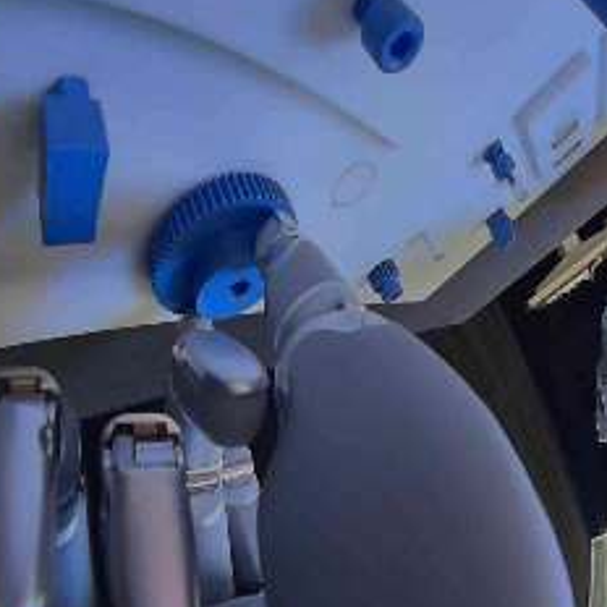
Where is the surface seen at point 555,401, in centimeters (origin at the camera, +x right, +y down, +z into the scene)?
(180.2, 48.0, 209.9)

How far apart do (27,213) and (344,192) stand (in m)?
0.125

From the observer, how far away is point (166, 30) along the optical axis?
7.1 centimetres

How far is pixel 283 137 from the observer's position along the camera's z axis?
0.118 meters

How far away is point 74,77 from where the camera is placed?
6.6cm

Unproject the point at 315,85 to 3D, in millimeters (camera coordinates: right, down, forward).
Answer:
(3, -48, 91)

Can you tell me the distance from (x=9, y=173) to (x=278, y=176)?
8.9 cm

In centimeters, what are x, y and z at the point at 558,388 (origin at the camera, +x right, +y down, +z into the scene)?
(181.6, 40.4, 210.0)

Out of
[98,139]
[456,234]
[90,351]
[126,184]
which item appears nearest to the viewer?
[98,139]

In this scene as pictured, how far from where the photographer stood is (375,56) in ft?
0.241

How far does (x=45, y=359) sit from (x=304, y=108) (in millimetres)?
136

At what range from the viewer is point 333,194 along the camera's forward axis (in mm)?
158

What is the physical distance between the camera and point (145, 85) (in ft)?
0.257

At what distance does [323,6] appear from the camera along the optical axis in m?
0.073

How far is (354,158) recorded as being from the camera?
0.476ft

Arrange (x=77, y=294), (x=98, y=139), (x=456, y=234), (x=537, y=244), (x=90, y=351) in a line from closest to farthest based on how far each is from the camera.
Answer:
(x=98, y=139)
(x=77, y=294)
(x=90, y=351)
(x=456, y=234)
(x=537, y=244)

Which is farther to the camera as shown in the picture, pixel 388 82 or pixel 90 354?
pixel 90 354

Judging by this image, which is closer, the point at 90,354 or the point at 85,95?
the point at 85,95

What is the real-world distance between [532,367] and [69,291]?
2755mm

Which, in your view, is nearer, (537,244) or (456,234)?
(456,234)

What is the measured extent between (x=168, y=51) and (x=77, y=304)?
0.087 metres

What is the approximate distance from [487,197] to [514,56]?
0.418 feet

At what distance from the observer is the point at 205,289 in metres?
0.121
